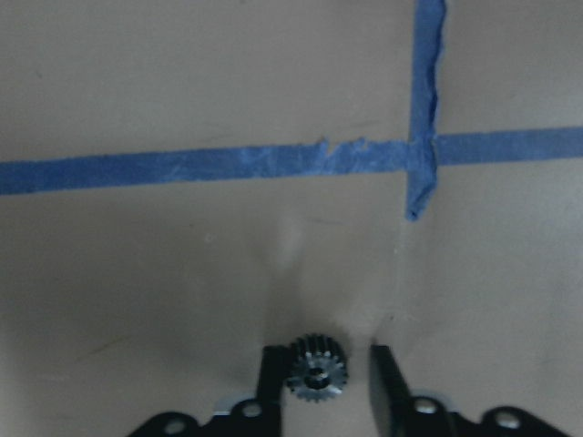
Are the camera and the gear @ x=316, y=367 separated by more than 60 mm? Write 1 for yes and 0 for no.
1
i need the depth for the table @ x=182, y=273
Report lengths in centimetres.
It's 14.1 cm away.
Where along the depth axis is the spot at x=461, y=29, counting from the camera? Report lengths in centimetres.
12.2 cm, roughly.
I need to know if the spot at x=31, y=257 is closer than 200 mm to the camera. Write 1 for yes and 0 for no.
1
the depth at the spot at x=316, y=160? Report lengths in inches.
Depth: 5.2 in.
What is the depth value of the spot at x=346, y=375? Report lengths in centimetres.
Somewhere near 13.4 cm.
